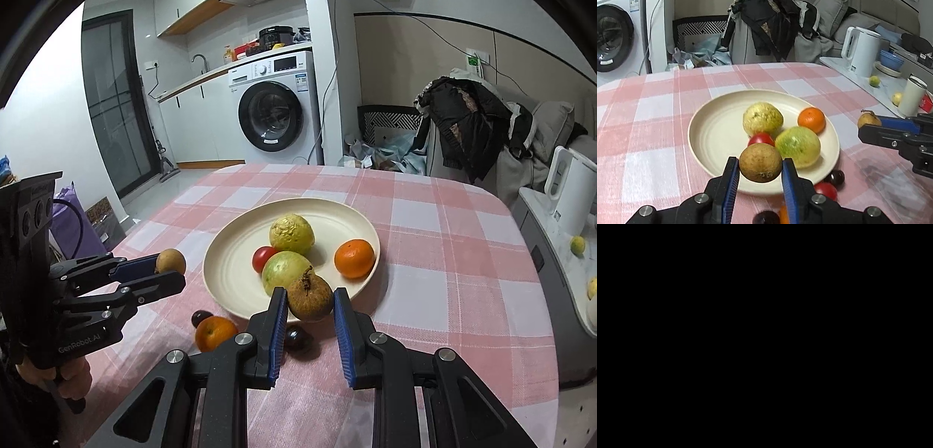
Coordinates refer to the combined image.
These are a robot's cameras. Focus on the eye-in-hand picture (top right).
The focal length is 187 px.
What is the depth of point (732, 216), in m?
0.17
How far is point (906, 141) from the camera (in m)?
0.11
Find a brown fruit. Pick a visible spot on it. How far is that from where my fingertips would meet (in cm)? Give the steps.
Where the fingertips would meet: at (760, 163), depth ≈ 13.1 cm
Brown fruit: at (760, 167), depth ≈ 10.9 cm
Forward = object depth − fingertip depth = 10.9 − 13.1 = -2.2 cm
Right of the fingertips ≈ 0.0 cm
Down from the fingertips ≈ -0.3 cm
Total distance = √(forward² + right² + down²) = √((-2.2)² + 0.0² + (-0.3)²) = 2.2 cm
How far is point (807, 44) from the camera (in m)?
1.14
